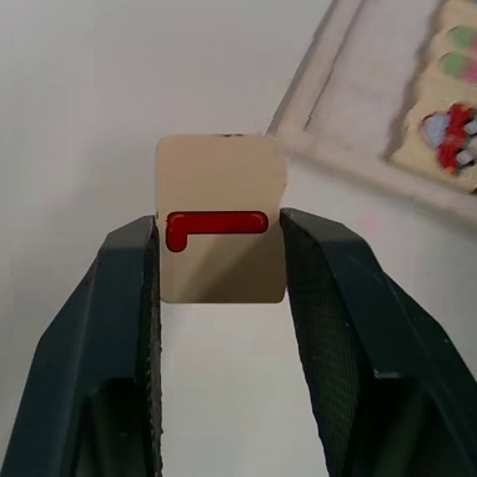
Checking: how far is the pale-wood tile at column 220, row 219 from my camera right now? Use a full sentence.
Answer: Along the camera's viewing axis, the pale-wood tile at column 220, row 219 is 99 mm out.
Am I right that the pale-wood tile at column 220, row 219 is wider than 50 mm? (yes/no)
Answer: no
